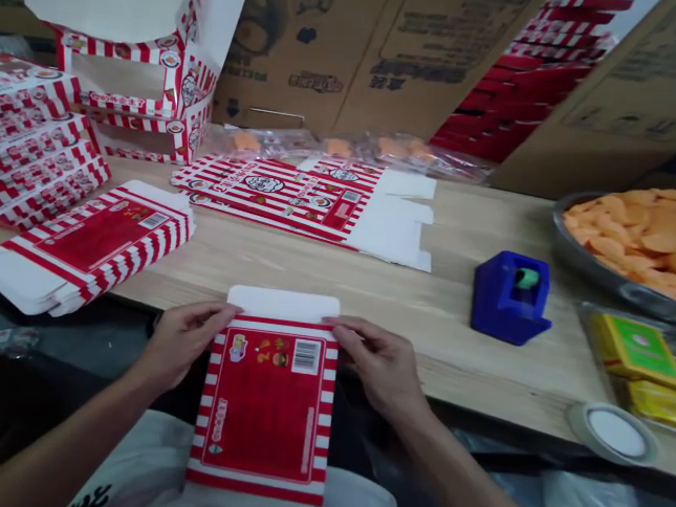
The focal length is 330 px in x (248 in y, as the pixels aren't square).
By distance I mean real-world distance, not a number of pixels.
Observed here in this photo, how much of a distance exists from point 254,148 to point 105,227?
393mm

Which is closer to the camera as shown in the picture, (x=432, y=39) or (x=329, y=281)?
(x=329, y=281)

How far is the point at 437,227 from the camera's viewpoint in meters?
0.68

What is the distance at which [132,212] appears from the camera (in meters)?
0.43

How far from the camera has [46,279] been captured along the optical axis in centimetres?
31.6

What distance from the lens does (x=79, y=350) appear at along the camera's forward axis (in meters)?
0.91

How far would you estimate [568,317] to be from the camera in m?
0.61

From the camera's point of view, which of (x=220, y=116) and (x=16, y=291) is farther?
(x=220, y=116)

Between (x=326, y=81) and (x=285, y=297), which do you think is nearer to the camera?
(x=285, y=297)

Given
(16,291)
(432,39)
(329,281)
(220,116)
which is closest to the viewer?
(16,291)

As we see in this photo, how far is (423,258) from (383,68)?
488 millimetres

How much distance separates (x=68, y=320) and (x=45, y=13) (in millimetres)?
1077

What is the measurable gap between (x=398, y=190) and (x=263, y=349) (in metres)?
0.52

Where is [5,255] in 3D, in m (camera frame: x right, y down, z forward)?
(-0.403, 0.011, 0.316)

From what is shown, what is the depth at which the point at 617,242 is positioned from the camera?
652 mm

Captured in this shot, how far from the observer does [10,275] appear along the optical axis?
307mm

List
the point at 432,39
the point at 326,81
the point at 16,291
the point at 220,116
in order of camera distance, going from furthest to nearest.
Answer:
the point at 220,116
the point at 326,81
the point at 432,39
the point at 16,291

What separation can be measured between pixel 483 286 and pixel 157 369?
17.91 inches

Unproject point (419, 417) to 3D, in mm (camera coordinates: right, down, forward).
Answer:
(62, 185, 348)

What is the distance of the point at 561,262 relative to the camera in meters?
0.70

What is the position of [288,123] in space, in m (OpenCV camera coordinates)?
(-0.113, -0.417, 0.756)

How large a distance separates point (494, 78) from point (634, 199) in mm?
410

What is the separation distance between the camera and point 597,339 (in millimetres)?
575
